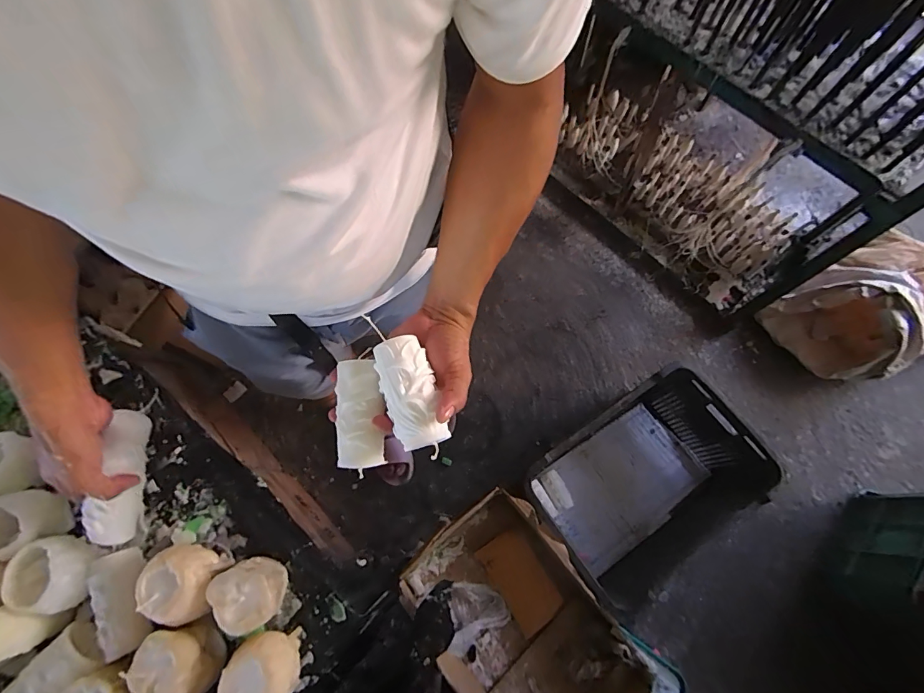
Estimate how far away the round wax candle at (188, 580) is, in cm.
50.8
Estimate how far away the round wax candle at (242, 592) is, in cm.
50.4
